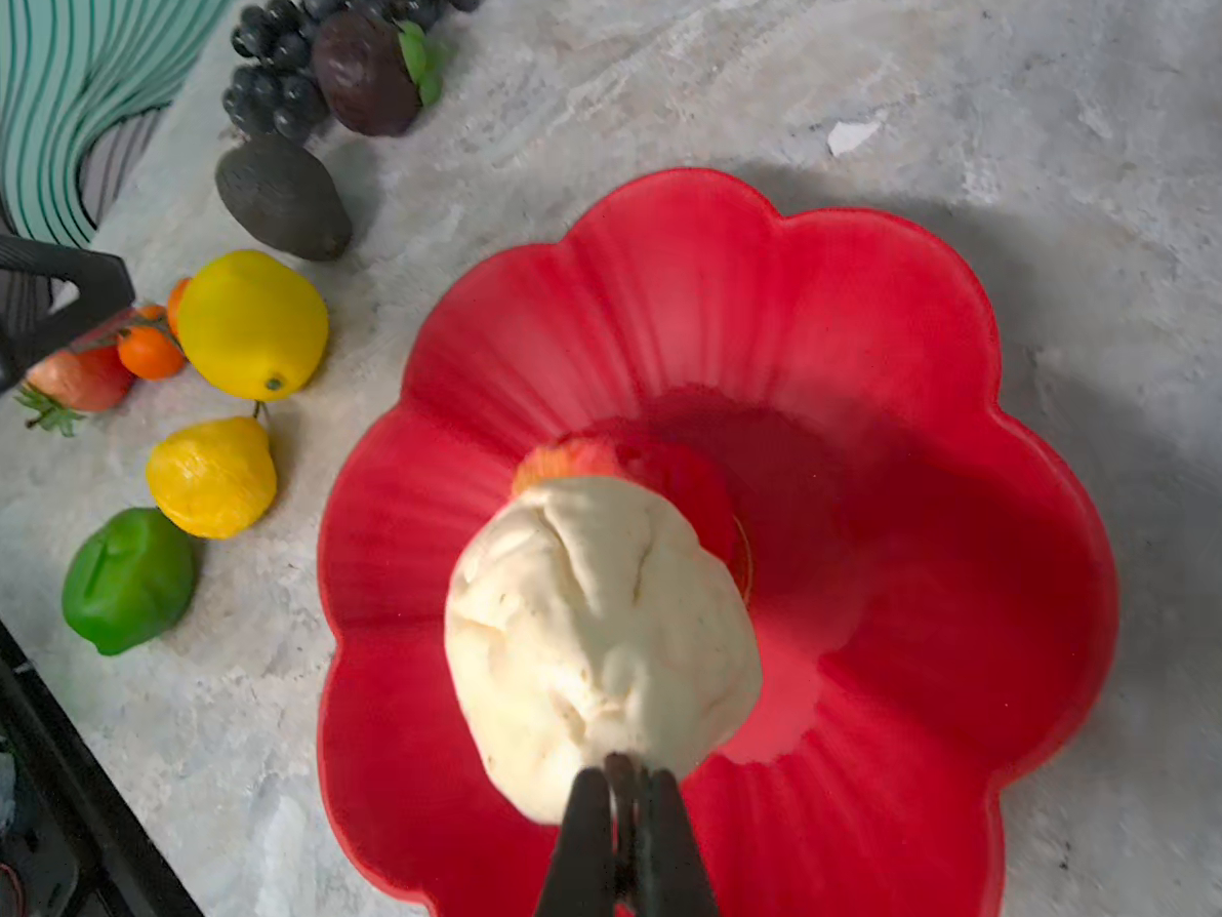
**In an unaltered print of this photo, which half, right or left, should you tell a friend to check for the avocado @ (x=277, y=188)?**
left

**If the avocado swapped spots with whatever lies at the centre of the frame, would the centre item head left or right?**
left

